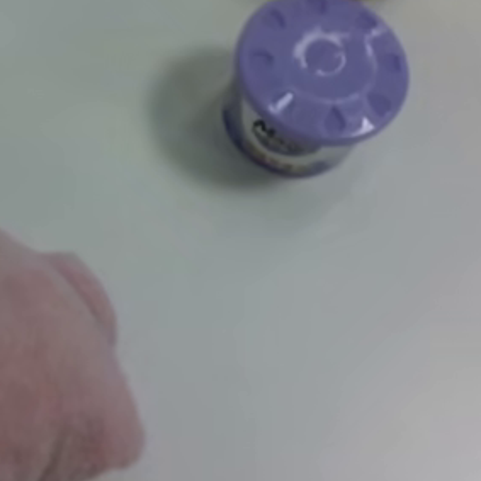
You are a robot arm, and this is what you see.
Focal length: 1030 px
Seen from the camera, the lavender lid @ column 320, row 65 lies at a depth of 43.5 cm.
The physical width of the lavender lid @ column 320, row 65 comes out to 7.3 cm.
